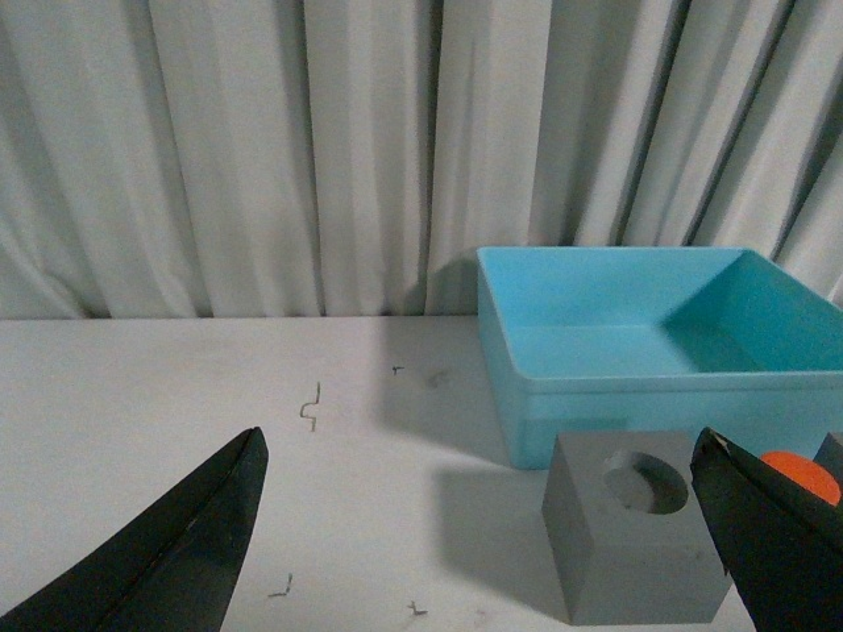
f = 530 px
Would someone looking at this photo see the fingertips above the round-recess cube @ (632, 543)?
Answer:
yes
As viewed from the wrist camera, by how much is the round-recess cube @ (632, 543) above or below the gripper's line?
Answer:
176 mm down
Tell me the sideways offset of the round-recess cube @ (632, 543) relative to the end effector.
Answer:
107 mm right
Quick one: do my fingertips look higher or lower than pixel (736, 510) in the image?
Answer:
higher
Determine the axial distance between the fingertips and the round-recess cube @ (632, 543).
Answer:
109 mm
